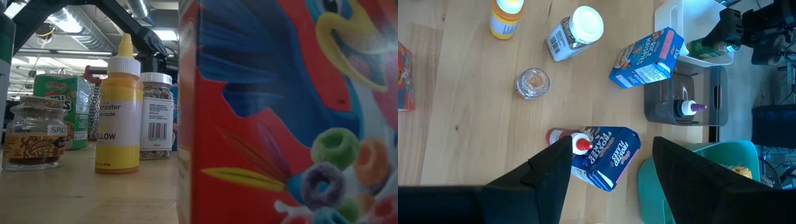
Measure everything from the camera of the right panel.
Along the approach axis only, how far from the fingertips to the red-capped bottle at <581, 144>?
About 0.13 meters.
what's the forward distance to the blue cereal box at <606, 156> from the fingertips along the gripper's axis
0.12 meters more.
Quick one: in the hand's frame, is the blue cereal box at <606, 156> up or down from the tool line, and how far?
A correction of 0.08 meters down.
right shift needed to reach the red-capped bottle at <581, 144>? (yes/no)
No.
